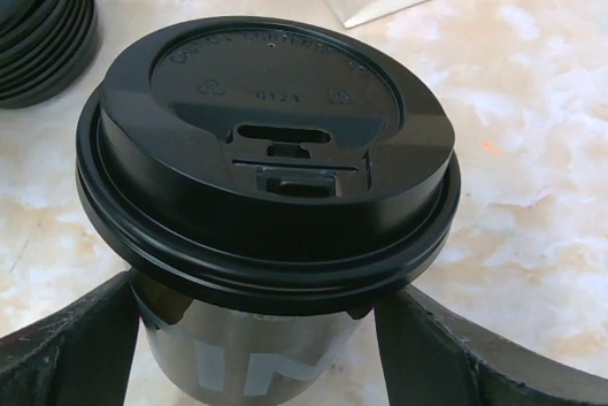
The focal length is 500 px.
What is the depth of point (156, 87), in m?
0.11
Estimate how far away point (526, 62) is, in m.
0.24
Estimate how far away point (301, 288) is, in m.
0.09
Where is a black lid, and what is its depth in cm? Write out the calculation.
Position in the image: (266, 137)
Edge pixels: (79, 130), (457, 201)
Size in the image = sqrt((457 - 79)^2 + (201 - 130)^2) = 385 px
True size: about 8.5 cm
Depth = focal length * true size / size in the image = 500 * 8.5 / 385 = 11.0 cm
